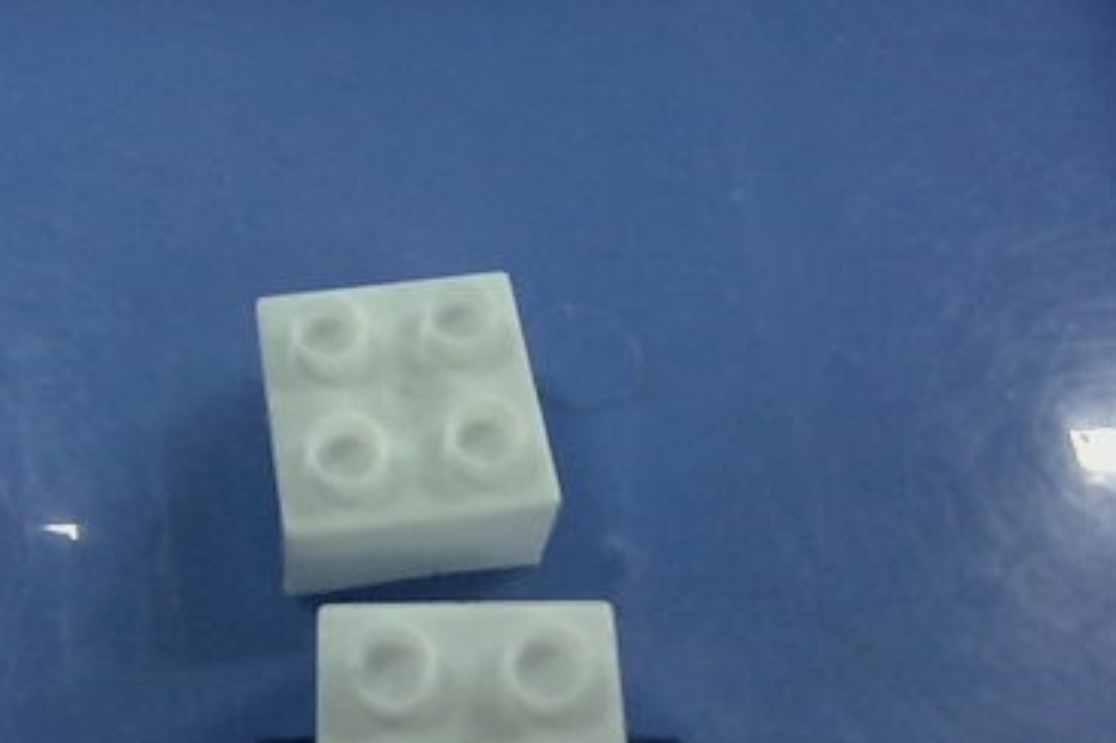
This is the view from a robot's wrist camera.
the white block seen at [407, 429] grasp width: 1.3 inches
